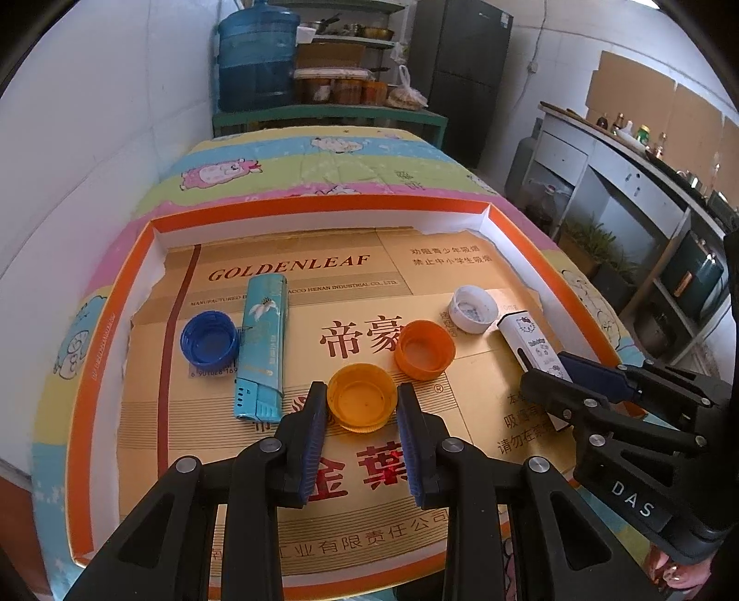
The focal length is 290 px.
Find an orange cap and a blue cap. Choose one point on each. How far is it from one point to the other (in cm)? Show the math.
Orange cap: pixel (424, 351), depth ≈ 15.0 cm
Blue cap: pixel (208, 341), depth ≈ 12.9 cm
Offset across the image ≈ 11.1 cm
Depth offset = 15.0 - 12.9 = 2.1 cm
Distance = √(offset across the image² + depth offset²) = √(11.1² + 2.1²) = 11.3 cm
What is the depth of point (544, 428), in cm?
13.1
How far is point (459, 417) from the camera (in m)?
0.132
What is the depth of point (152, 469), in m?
0.092
